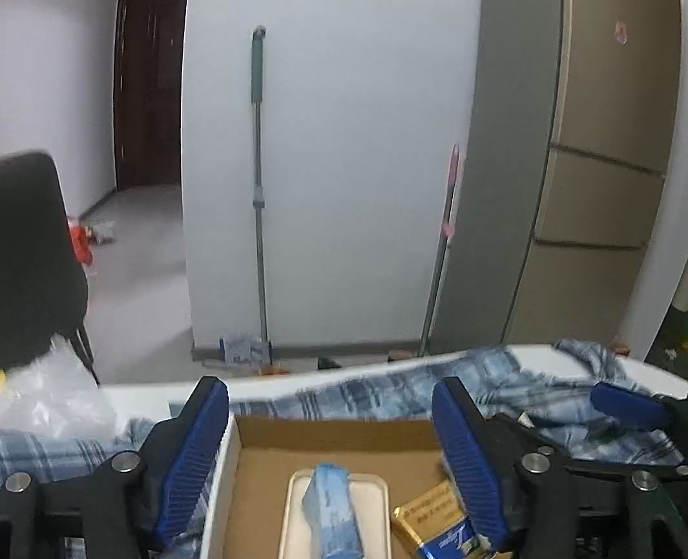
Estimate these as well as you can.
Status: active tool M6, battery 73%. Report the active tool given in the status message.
The active tool is M6.
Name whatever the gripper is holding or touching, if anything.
Nothing appears to be held.
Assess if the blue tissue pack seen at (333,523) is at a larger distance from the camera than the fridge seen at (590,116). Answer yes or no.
No.
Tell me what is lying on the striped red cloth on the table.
The cloth is blue plaid, not striped red.
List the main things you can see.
Cardboard box, tray, blue packet, gold packet, plaid cloth, plastic bag, chair, fridge, long-handled poles, door.
